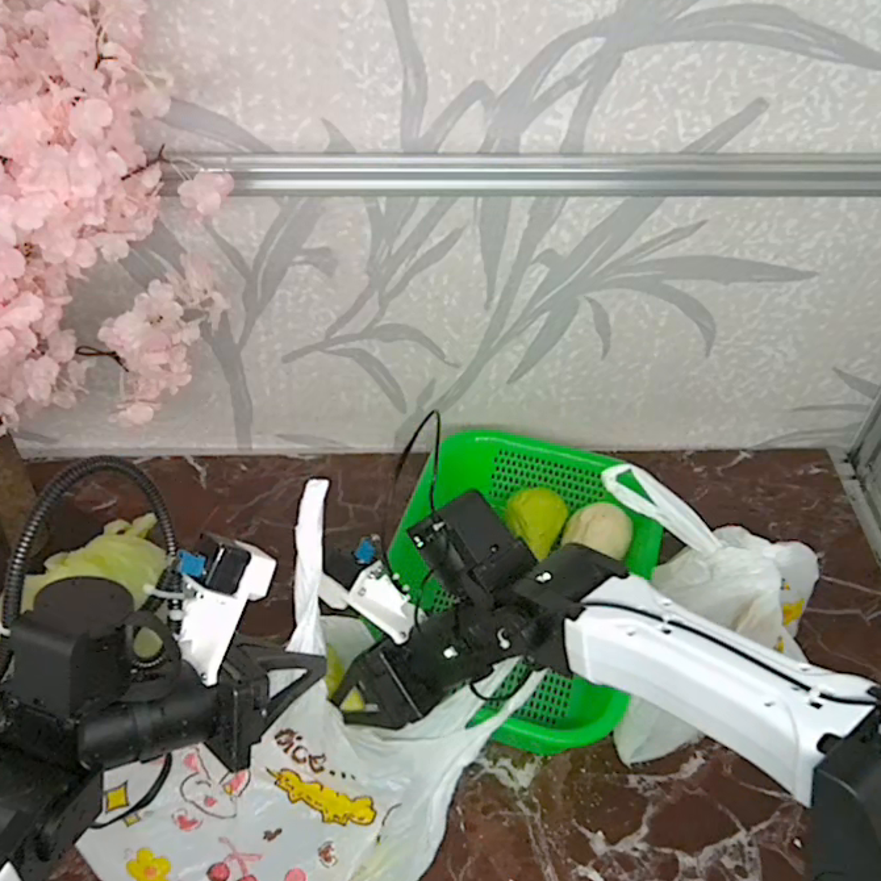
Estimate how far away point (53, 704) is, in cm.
54.6
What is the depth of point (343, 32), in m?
0.881
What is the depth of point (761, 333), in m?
1.149
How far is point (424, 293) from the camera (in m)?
1.103
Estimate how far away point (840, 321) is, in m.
1.132
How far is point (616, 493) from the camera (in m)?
0.912
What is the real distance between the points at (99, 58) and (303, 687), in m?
0.510
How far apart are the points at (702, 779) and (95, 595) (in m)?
0.658
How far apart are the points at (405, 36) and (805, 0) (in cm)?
35.8
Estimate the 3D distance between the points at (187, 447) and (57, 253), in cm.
49.0
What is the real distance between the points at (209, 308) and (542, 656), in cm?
45.0
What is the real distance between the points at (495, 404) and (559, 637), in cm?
64.5
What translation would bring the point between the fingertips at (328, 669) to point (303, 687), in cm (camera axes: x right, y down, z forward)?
-1.7, 1.0, -1.3
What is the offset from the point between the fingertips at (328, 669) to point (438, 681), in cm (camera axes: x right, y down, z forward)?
8.4, 1.6, 5.0
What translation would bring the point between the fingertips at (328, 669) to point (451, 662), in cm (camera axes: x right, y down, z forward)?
9.3, -0.1, 3.6
